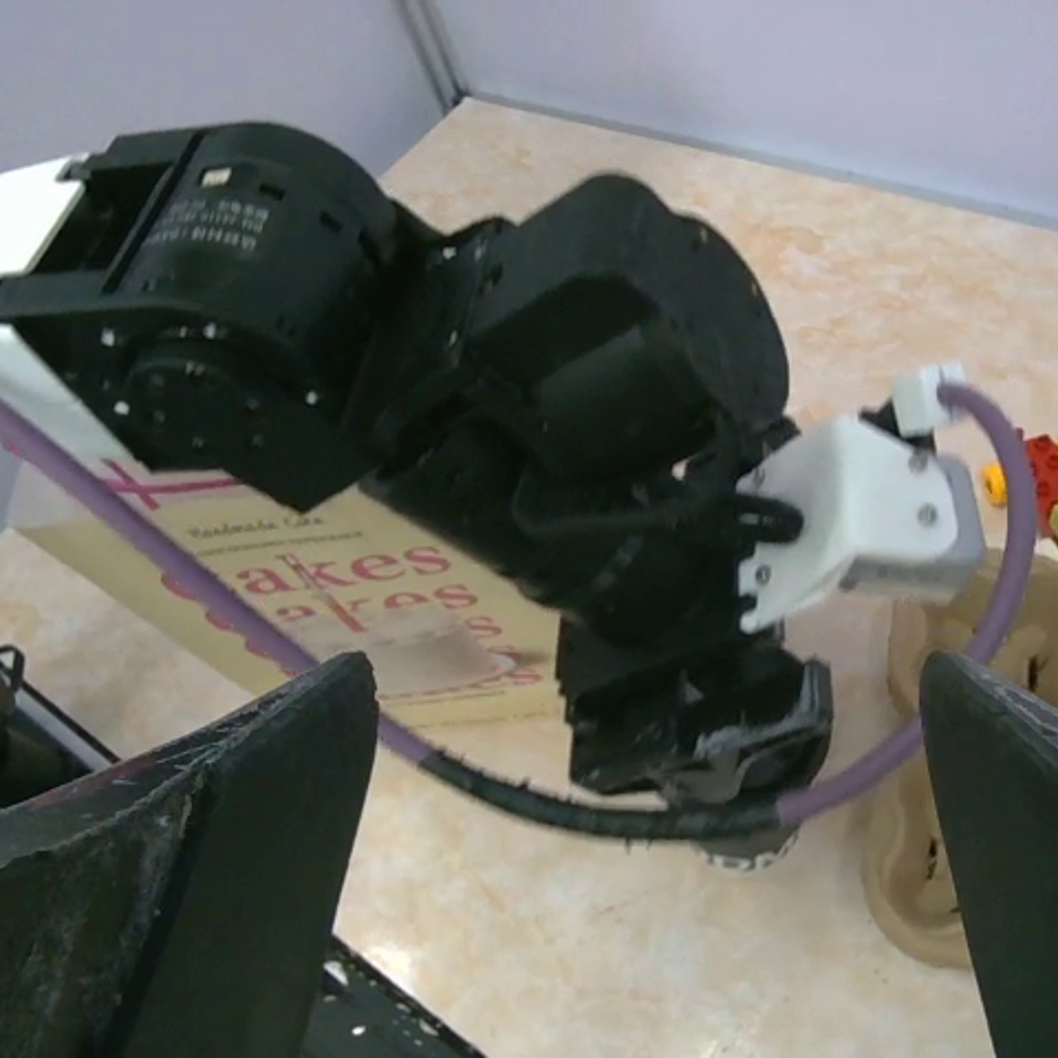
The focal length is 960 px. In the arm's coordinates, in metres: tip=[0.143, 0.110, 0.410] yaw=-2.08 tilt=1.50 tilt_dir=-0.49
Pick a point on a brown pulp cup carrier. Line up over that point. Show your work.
Brown pulp cup carrier: at (1052, 655)
Spot straight below the gripper: (804, 1053)
Error right in the image ≈ 0.148 m
Error up in the image ≈ 0.174 m
Image right, in the arm's axes = (cos(yaw), sin(yaw)) = (cos(-2.08), sin(-2.08)) = (-0.487, -0.873)
Image up, in the arm's axes = (-sin(yaw), cos(yaw)) = (0.873, -0.487)
Move = error right · image right + error up · image up = 0.148 · (-0.487, -0.873) + 0.174 · (0.873, -0.487) = (0.080, -0.214) m
New position = tip + move = (0.143, 0.110) + (0.080, -0.214) = (0.223, -0.104) m
Length of the move = √(0.080² + (-0.214)²) = 0.228 m
Lined up already (within 0.02 m)? 0.228 ≥ 0.02, so no
